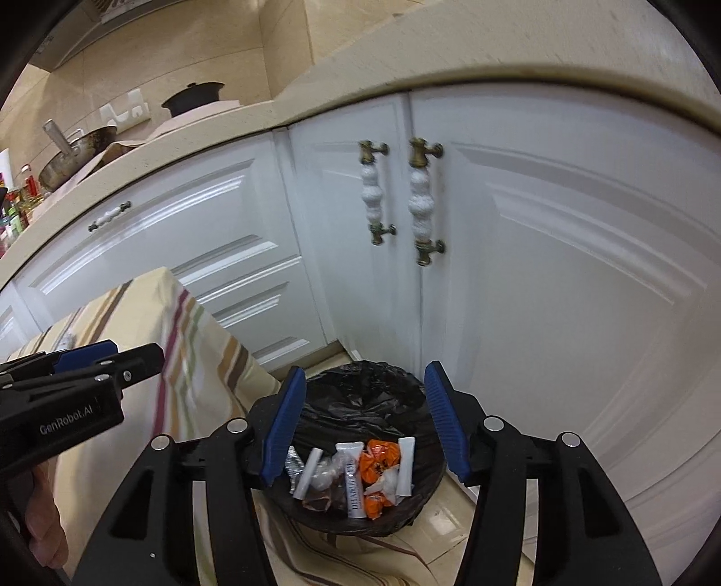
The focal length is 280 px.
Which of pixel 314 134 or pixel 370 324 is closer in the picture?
pixel 314 134

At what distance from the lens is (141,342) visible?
0.697 ft

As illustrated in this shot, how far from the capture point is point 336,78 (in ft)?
0.73

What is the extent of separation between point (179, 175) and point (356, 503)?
668 mm

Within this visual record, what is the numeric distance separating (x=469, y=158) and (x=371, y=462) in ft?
1.34

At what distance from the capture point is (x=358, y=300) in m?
0.52

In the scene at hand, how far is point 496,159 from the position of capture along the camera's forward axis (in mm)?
158

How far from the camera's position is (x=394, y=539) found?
1.457 ft

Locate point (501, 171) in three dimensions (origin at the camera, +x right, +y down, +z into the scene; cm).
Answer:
(9.5, -9.2, 16.0)

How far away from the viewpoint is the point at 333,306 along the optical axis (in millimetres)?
733

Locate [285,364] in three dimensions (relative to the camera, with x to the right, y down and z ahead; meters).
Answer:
(-0.242, 0.189, 0.807)

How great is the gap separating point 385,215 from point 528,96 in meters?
0.21

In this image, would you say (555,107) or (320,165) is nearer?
(555,107)

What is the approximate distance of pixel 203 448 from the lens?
0.07 metres

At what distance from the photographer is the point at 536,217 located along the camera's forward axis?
15.2cm

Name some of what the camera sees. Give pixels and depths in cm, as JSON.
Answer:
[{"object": "black liner", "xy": [360, 387], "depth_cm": 45.4}]

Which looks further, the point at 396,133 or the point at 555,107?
the point at 396,133

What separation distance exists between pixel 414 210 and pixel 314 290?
545 mm
